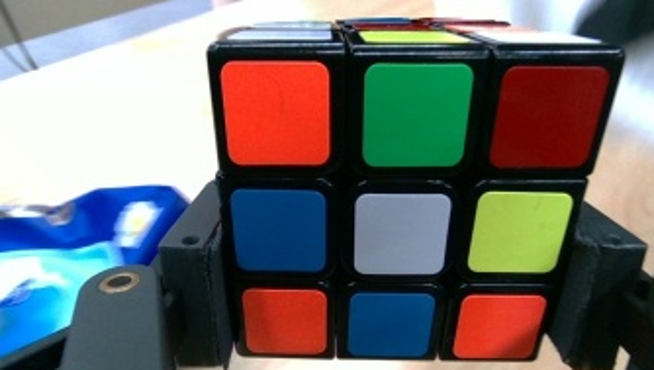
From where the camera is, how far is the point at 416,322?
79 millimetres

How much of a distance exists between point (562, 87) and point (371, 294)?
0.152ft

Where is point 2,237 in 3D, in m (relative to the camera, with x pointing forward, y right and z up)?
(0.208, -0.159, -0.026)

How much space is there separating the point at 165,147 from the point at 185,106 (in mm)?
56

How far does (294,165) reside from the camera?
6.9 cm

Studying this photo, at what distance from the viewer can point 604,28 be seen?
0.135 metres

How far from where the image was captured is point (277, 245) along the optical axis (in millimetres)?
75

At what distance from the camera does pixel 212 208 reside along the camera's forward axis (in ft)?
0.282

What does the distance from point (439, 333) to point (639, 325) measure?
3.2 centimetres

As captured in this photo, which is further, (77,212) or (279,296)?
(77,212)

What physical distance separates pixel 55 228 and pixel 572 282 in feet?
0.738

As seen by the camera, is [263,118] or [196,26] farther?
[196,26]

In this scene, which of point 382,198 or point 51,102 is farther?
point 51,102

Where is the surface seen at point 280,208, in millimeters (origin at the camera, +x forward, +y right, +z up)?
(72, -8, -4)

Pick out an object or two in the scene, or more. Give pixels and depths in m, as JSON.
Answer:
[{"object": "scrambled puzzle cube", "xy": [400, 202], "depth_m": 0.070}, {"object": "blue wet-wipe pack", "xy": [26, 261], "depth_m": 0.199}]

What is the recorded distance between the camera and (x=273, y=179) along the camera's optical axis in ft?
0.229

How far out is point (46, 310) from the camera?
17.6cm

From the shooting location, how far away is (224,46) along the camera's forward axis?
0.063 metres
